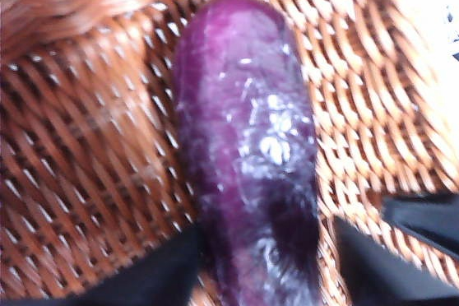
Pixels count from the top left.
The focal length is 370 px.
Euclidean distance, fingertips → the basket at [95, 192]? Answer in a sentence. The straight-line distance between the gripper tips and the basket is 0.060 m.
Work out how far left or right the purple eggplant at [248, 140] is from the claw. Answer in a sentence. The side-to-side move that centers the gripper on the purple eggplant is 0.005 m to the left.
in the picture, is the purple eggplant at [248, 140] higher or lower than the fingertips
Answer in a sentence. In the picture, the purple eggplant at [248, 140] appears higher than the fingertips.
